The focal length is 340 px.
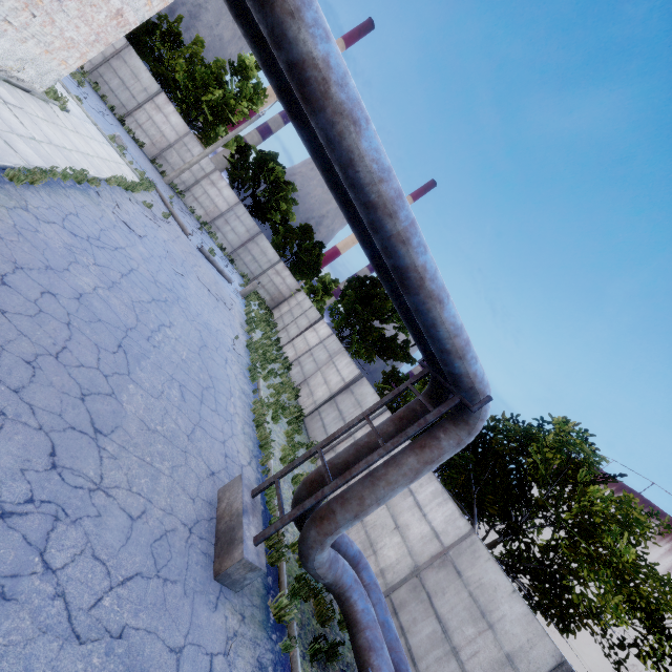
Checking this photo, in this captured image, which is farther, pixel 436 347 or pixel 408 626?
pixel 408 626

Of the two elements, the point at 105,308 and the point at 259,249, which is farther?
the point at 259,249

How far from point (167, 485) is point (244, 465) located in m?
2.92

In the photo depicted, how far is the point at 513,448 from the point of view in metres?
12.6

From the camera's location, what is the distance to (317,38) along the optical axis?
3150 millimetres

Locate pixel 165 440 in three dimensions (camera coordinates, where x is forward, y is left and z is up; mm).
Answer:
(6227, 3162, -1936)

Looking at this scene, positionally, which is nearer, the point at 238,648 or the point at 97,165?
the point at 238,648

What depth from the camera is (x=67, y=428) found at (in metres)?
4.54

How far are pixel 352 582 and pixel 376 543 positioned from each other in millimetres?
4030

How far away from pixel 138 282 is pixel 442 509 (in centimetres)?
1092

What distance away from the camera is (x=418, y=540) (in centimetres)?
954

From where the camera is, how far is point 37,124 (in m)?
10.2

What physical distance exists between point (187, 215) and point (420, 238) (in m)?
24.5

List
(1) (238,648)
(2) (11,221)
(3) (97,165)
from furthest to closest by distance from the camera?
(3) (97,165), (2) (11,221), (1) (238,648)

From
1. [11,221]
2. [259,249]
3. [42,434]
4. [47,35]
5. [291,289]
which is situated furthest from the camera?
[291,289]

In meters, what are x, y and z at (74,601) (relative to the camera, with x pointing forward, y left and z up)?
(3.38, 2.63, -2.66)

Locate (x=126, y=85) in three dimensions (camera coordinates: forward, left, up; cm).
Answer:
(2327, 1450, 1734)

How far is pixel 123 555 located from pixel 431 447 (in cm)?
463

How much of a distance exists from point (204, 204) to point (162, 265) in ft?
57.5

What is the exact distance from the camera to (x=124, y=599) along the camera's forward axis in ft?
12.5

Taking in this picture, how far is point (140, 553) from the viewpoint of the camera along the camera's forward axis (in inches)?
171

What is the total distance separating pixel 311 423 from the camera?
1603 centimetres

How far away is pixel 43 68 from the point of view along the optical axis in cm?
1093
